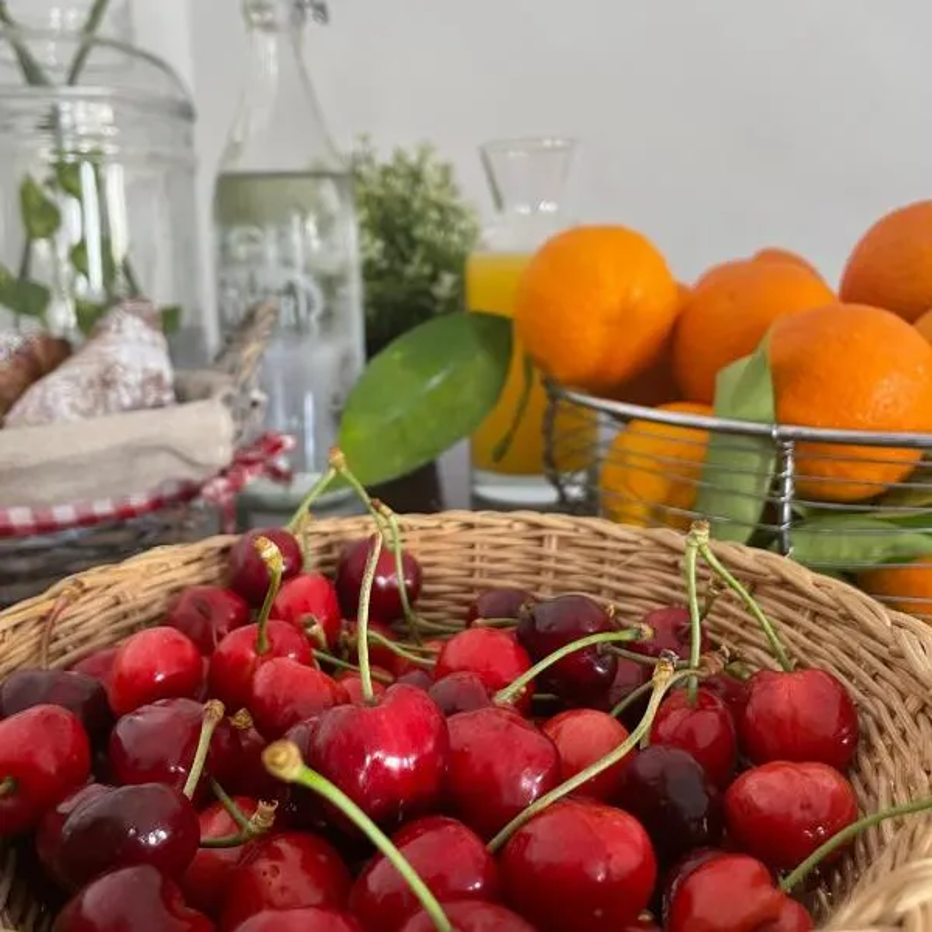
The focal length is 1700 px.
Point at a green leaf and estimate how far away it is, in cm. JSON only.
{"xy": [740, 452], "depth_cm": 69.1}
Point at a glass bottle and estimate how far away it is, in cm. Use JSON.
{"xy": [494, 292], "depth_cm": 92.8}
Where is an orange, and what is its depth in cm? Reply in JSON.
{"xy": [595, 306], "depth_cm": 77.1}
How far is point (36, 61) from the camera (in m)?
0.898
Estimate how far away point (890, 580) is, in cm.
68.3
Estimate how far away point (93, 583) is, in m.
0.639
